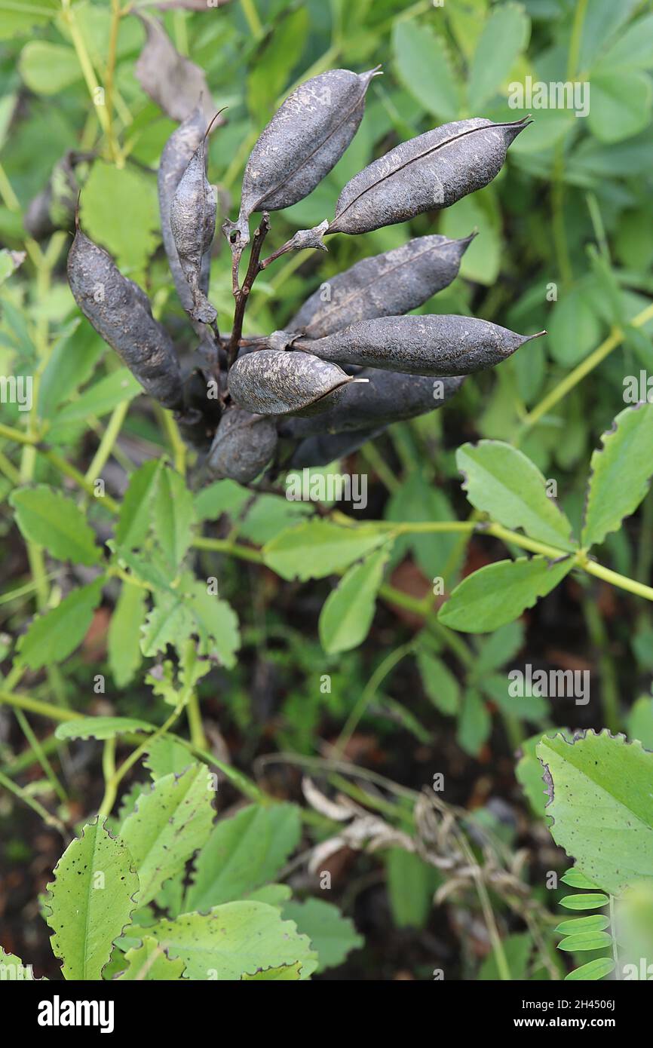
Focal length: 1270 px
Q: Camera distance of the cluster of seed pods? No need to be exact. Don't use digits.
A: two hundred forty-nine millimetres
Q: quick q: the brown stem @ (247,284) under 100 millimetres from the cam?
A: no
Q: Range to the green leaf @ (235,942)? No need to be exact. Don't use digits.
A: two hundred fifty-nine millimetres
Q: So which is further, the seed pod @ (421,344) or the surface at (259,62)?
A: the surface at (259,62)
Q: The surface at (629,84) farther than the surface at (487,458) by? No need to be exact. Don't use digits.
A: eighty-three millimetres
